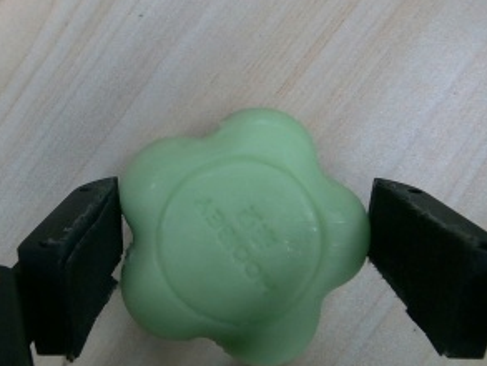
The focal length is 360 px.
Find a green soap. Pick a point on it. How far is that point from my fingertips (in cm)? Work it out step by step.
Where the fingertips would meet: pixel (243, 202), depth ≈ 11.4 cm
Green soap: pixel (250, 227), depth ≈ 7.3 cm
Ahead = object depth − fingertip depth = 7.3 − 11.4 = -4.1 cm
Right of the fingertips ≈ -0.2 cm
Down from the fingertips ≈ 0.2 cm
Distance = √(ahead² + right² + down²) = √((-4.1)² + (-0.2)² + 0.2²) = 4.1 cm
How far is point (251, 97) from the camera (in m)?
0.12
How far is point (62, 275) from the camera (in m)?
0.07
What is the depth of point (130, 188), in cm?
7.8
